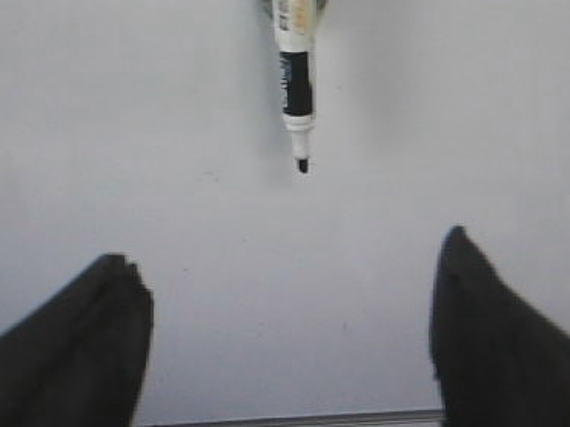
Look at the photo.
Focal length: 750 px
Depth estimate for the spot at pixel x=206, y=272, please.
387 mm
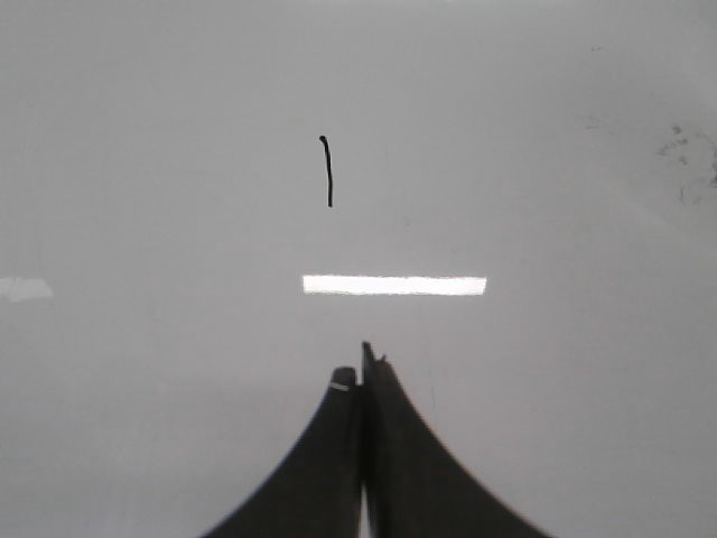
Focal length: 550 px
Depth estimate for the spot at pixel x=170, y=303, please.
361 mm
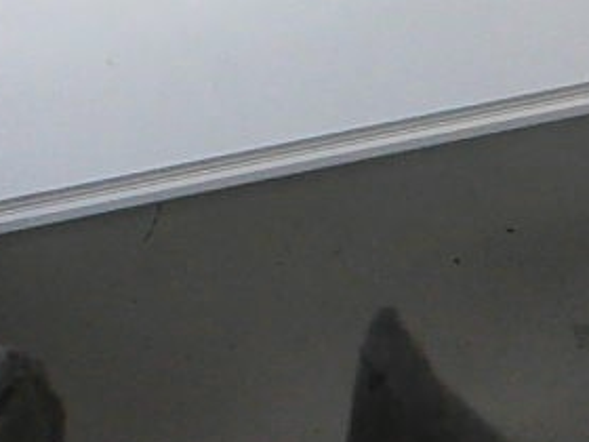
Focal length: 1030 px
Depth estimate for the spot at pixel x=329, y=373, please.
1084 mm
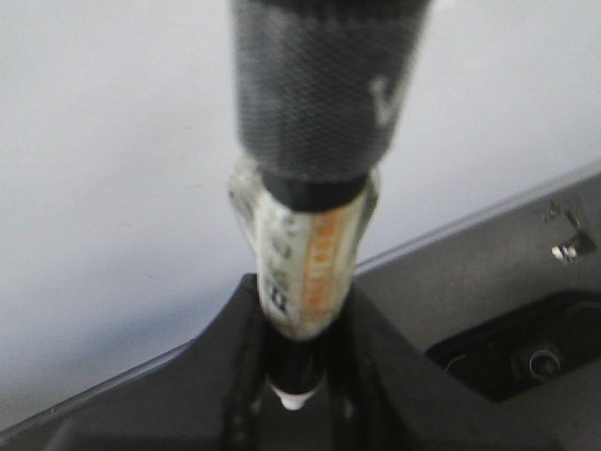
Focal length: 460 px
Depth estimate for the spot at pixel x=442, y=52, please.
227 mm
